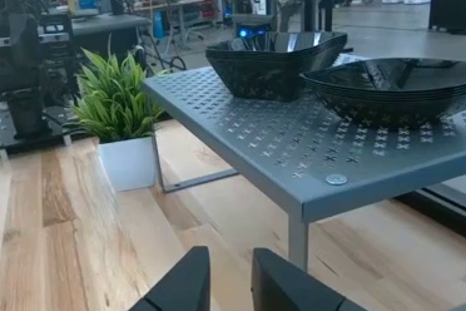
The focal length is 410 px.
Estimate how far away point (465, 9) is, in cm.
443.3
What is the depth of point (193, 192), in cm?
49.2
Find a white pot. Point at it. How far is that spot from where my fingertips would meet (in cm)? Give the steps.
Where the fingertips would meet: pixel (230, 264), depth ≈ 10.9 cm
White pot: pixel (125, 156), depth ≈ 48.7 cm
Ahead = object depth - fingertip depth = 48.7 - 10.9 = 37.8 cm
Right of the fingertips ≈ -8.8 cm
Down from the fingertips ≈ -6.5 cm
Distance = √(ahead² + right² + down²) = √(37.8² + (-8.8)² + (-6.5)²) = 39.4 cm
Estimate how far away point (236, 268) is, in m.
0.35
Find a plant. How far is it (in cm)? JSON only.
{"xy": [114, 110], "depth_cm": 46.2}
